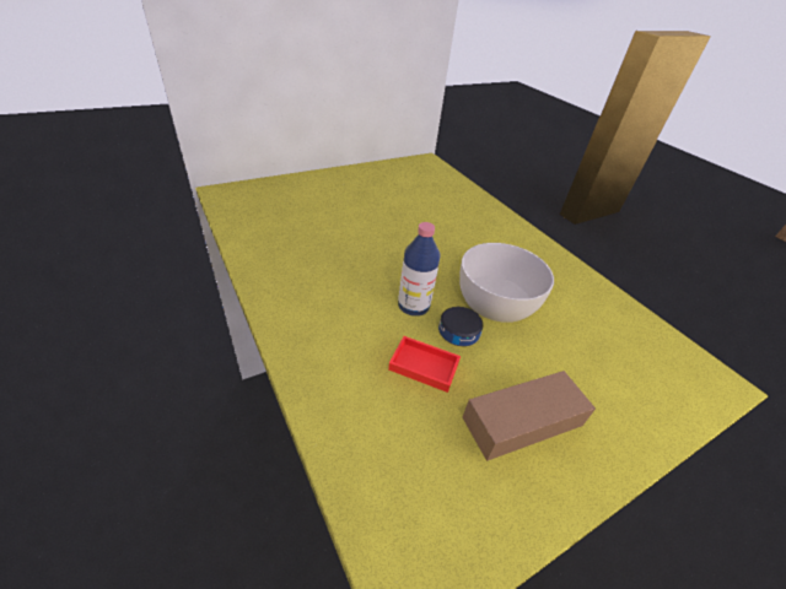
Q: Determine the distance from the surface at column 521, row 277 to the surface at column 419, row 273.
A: 30 cm.
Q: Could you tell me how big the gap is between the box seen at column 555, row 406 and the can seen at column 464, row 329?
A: 13 cm.
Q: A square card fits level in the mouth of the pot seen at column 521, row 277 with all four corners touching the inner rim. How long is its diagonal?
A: 19 cm.
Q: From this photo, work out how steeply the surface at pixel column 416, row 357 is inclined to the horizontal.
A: 0 deg.
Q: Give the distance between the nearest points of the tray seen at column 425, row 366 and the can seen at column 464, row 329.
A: 4 cm.
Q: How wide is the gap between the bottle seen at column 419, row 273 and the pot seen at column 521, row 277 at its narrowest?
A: 6 cm.
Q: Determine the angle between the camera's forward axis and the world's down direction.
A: 48 deg.
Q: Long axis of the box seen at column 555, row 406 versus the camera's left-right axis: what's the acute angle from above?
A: 21 deg.
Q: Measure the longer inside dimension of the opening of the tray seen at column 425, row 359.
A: 10 cm.
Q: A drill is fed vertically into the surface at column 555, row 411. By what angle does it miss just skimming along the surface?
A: 90 deg.
